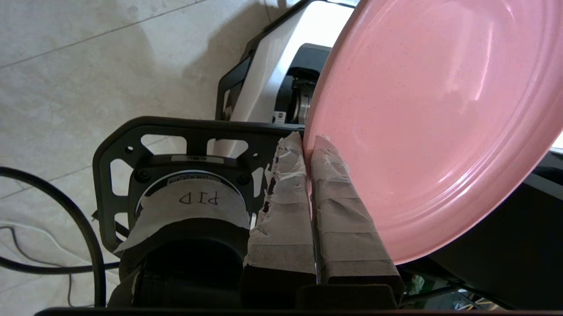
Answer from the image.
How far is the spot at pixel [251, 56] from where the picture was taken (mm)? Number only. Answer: 663
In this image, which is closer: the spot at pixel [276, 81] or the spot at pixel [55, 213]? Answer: spot at pixel [276, 81]
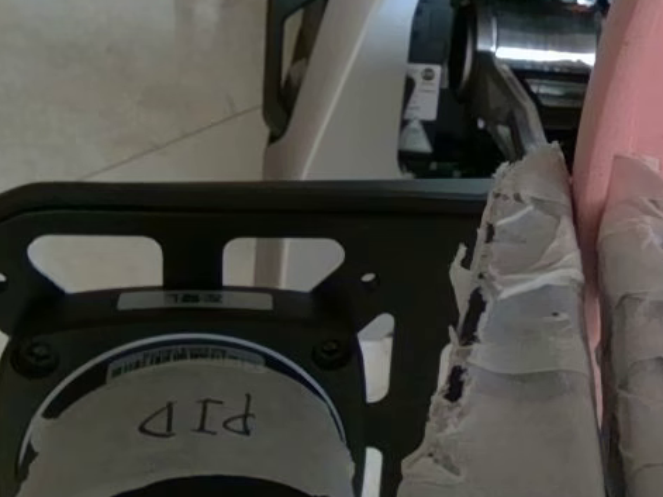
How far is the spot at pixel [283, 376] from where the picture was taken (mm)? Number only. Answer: 251
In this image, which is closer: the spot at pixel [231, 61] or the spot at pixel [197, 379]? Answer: spot at pixel [197, 379]
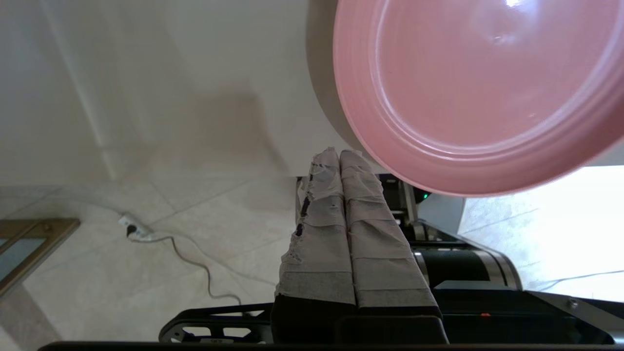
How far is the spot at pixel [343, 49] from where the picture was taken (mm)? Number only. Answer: 178
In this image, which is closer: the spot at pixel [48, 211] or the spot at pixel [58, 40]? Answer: spot at pixel [58, 40]
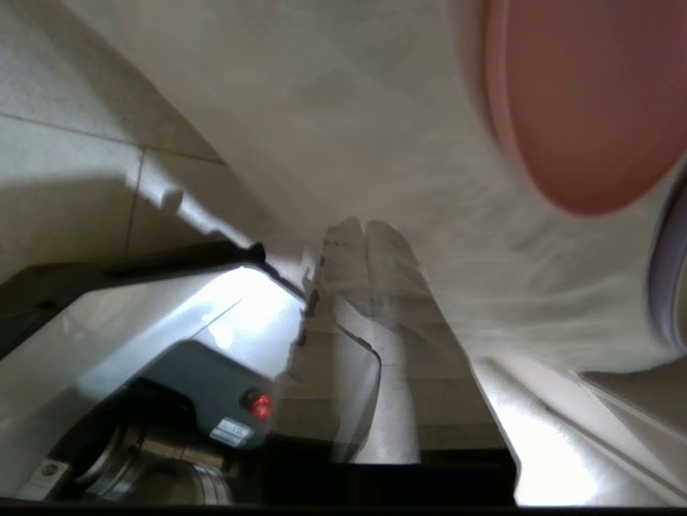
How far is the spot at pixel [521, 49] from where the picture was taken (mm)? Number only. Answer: 232
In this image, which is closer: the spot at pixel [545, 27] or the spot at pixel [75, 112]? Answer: spot at pixel [545, 27]
